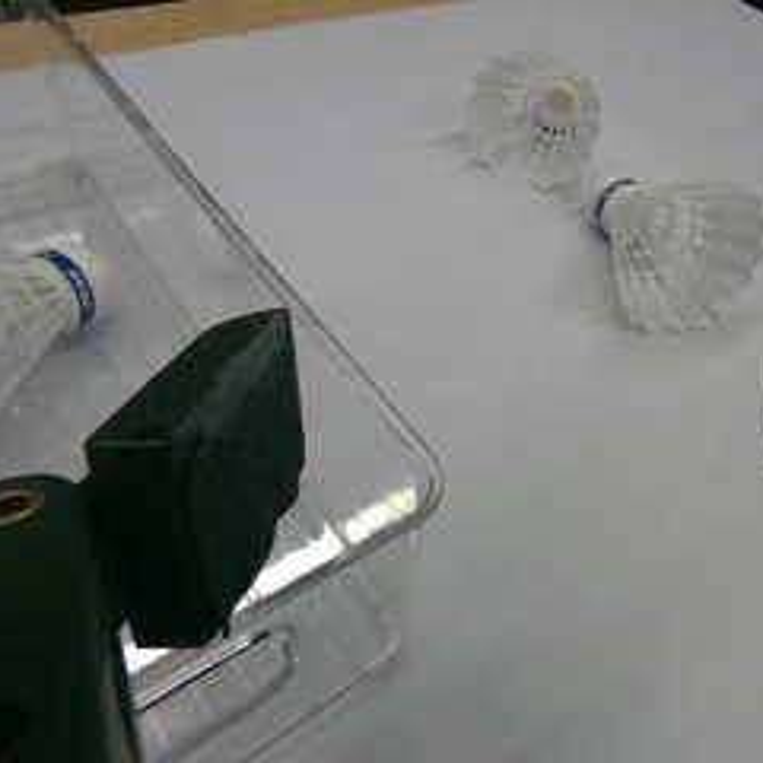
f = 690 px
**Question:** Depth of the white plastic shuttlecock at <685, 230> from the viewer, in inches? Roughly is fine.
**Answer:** Its depth is about 11 in.

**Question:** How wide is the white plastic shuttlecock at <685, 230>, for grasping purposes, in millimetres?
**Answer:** 59 mm, roughly.

